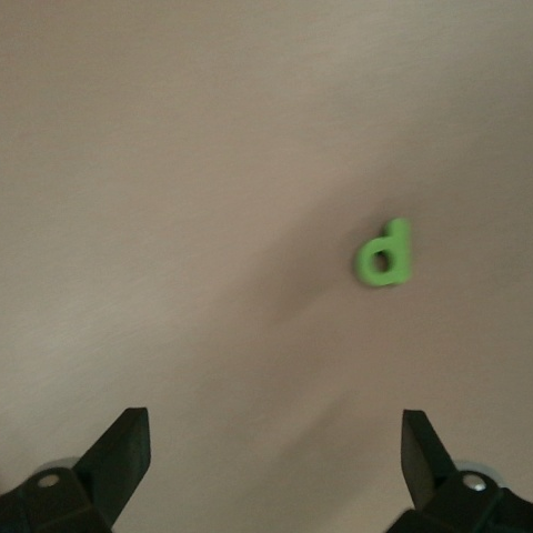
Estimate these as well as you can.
Operator: How far must I translate sideways so my jaws align with the small green foam letter @ 393,244? Give it in cm.
Robot: Right 5.5 cm.
Operator: How deep is the small green foam letter @ 393,244 relative to the fingertips, in the gripper's pointing direction? Give it in cm.
Robot: Around 5.4 cm.
Operator: Quick one: in the hand's frame, is the small green foam letter @ 393,244 up or down from the tool line, and how far? Give it in cm.
Robot: Up 7.1 cm.
